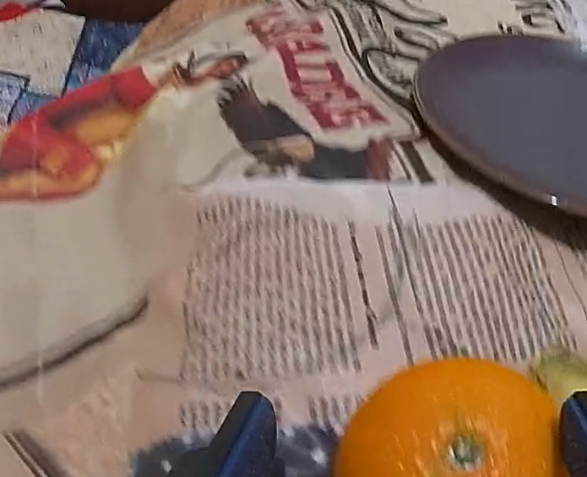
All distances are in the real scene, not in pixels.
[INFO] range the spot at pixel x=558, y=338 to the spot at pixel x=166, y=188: 17.8 cm
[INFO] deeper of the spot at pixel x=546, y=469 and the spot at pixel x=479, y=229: The spot at pixel x=479, y=229
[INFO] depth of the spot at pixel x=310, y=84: 28.6 cm
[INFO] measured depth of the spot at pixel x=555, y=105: 27.5 cm
